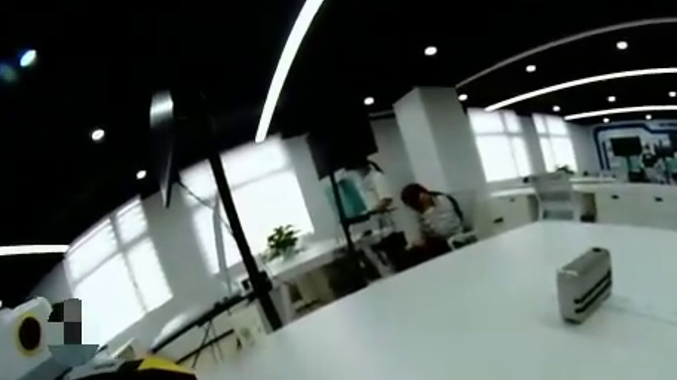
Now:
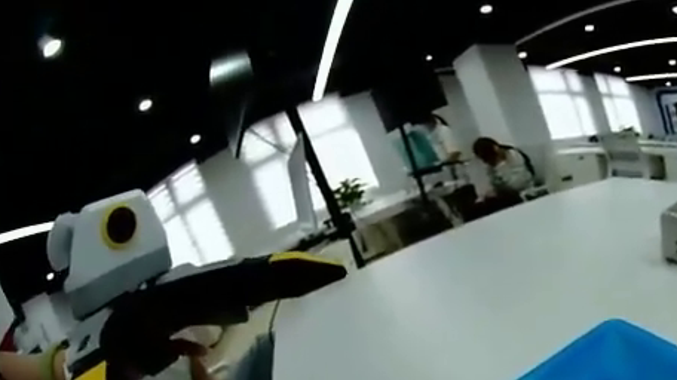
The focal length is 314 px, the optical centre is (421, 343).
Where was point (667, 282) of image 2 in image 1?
[563, 346]
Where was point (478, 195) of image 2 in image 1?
[408, 242]
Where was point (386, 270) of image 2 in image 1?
[295, 335]
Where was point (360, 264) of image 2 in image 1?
[273, 328]
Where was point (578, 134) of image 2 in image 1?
[513, 175]
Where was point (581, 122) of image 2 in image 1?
[516, 163]
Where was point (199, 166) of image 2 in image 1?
[143, 203]
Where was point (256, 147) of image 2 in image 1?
[197, 188]
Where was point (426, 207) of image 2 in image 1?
[355, 256]
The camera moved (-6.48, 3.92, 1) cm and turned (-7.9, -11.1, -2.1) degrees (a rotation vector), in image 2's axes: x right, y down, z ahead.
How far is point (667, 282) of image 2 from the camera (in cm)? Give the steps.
Match in image 1: (563, 346)
Lens distortion: too large to triangulate
Estimated depth ≈ 27.0 cm
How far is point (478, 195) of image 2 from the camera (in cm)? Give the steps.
Match in image 1: (408, 242)
Lens distortion: too large to triangulate
Estimated depth ≈ 230.8 cm
